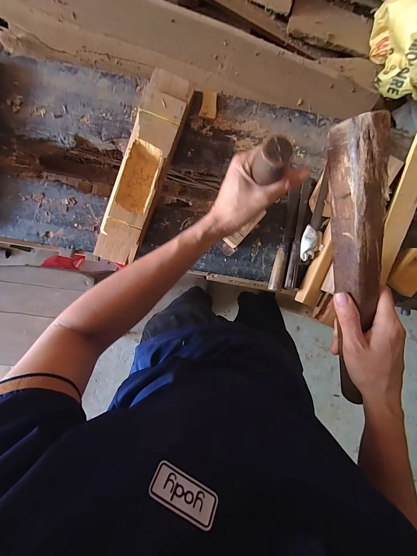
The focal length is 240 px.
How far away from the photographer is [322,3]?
3.107 ft

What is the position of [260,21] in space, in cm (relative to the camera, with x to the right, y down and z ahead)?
(19.3, -95.9, 91.4)

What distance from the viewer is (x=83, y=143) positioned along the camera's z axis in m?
0.562

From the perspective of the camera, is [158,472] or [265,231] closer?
[158,472]

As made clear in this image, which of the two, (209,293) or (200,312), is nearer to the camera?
(200,312)

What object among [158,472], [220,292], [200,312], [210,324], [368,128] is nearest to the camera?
[158,472]

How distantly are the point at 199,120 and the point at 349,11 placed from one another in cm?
98.9

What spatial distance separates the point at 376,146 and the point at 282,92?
0.786 metres

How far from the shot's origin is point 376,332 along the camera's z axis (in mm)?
272

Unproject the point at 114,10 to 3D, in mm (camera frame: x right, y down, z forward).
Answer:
(-282, -801, 732)

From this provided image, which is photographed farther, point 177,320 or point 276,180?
point 177,320

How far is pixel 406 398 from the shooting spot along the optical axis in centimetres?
134.2

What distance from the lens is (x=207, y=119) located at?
538 millimetres

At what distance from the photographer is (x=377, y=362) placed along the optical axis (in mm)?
266

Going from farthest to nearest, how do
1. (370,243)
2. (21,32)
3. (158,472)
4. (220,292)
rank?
(220,292), (21,32), (370,243), (158,472)

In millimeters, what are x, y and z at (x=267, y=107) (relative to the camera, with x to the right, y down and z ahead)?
(130, -379, 543)

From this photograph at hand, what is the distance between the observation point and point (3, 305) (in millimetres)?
699

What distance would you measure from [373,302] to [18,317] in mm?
882

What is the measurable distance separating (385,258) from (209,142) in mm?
475

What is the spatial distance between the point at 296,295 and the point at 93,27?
1004 millimetres

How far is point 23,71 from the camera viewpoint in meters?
0.525

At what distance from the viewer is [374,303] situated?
28.5 cm

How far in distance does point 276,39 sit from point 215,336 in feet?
3.847
